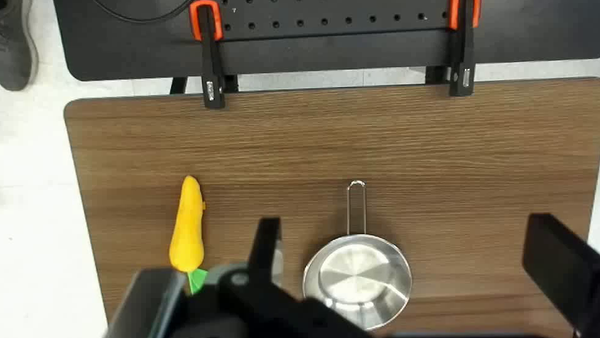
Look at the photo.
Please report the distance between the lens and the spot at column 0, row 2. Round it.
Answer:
About 108cm from the camera.
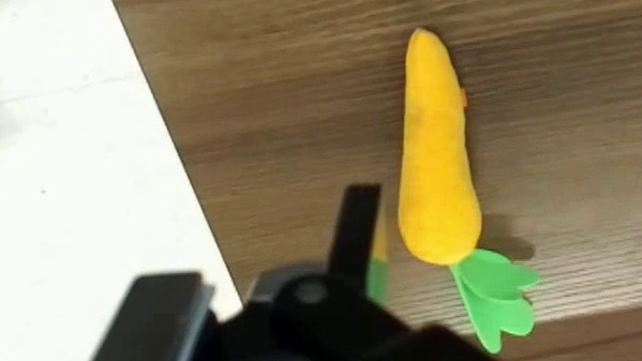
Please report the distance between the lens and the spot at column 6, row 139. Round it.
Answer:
About 130cm from the camera.
